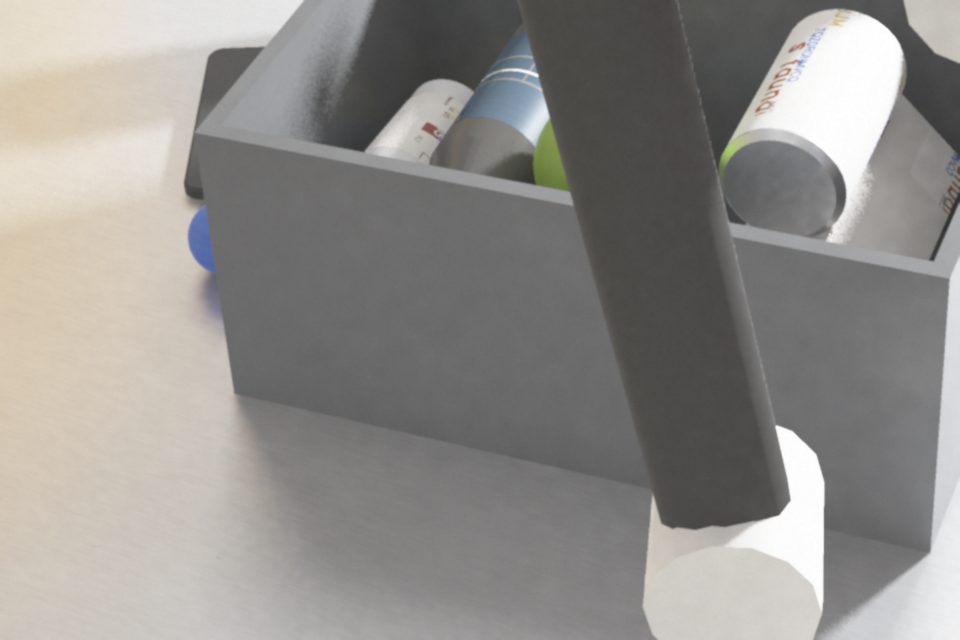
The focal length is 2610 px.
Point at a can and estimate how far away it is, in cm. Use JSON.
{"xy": [813, 124], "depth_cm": 127.6}
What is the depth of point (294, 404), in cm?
138.2
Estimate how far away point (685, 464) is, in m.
1.02
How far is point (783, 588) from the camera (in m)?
1.04
